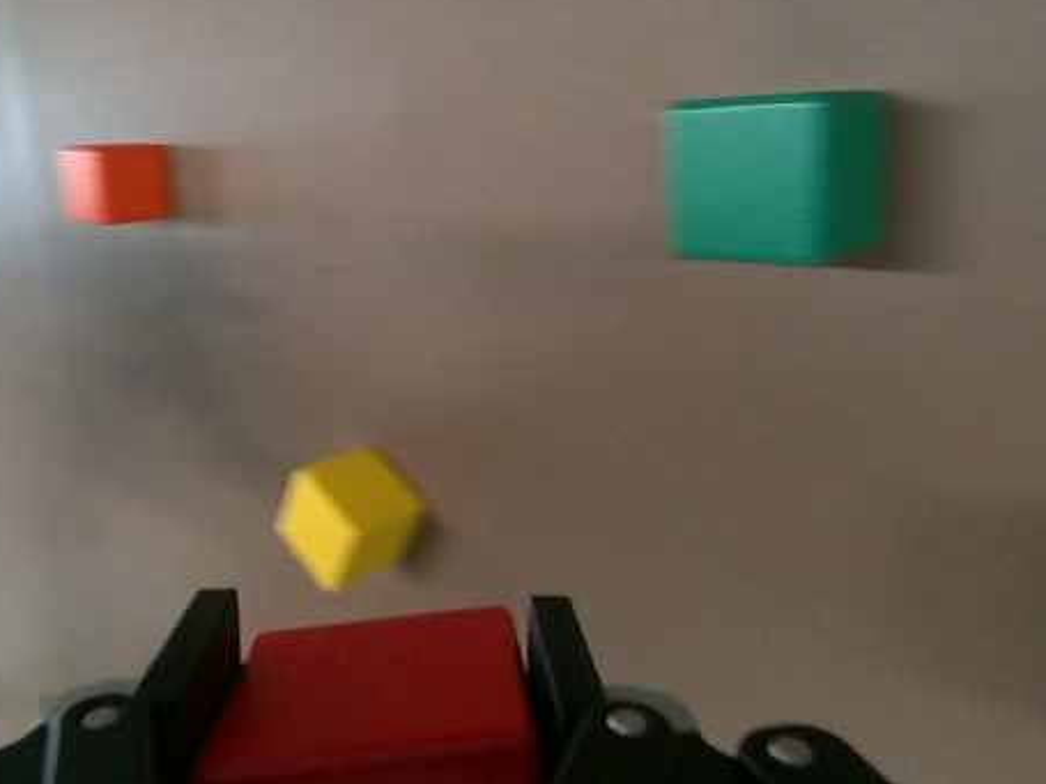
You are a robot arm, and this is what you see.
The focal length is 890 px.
If the orange block at pixel (113, 182) and the red block at pixel (375, 741) were slid sideways until both sat on one line of sight from the camera, which would be hidden behind the other, the red block at pixel (375, 741) or the orange block at pixel (113, 182)?
(A) the red block (B) the orange block
Answer:
(B) the orange block
If the photo is revealed on screen with an upward wipe, which of the orange block at pixel (113, 182) or the red block at pixel (375, 741) shows up first?
(A) the red block (B) the orange block
Answer:
(A) the red block
Turn this photo 90° to the right: does the orange block at pixel (113, 182) end up above or below the red block at pixel (375, 741)?
(A) below (B) above
Answer:
(B) above
If the image were mistakenly rotated 180 degrees, which side of centre would the orange block at pixel (113, 182) land on, right or left?
(A) right (B) left
Answer:
(A) right
